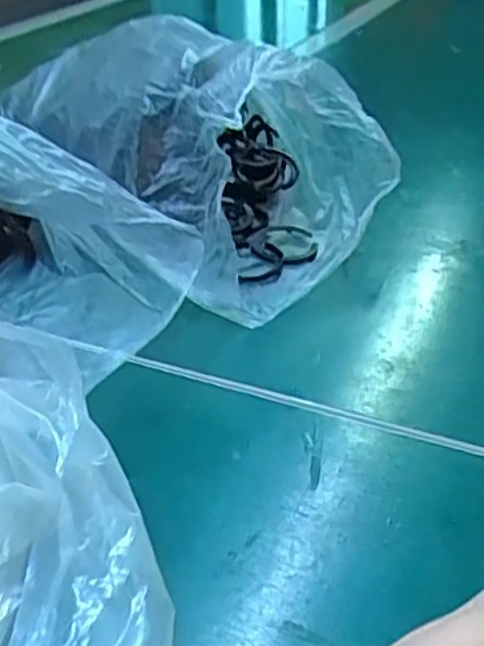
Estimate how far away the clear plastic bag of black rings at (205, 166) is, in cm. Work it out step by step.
Endpoints: (91, 37), (330, 274)
Actual size ≈ 25.2 cm
Size in the image = √((330 − 91)² + (274 − 37)²) = 337 px
Focal length ≈ 780 px
Depth = focal length × actual size / size in the image = 780 × 25.2 / 337 = 58.3 cm
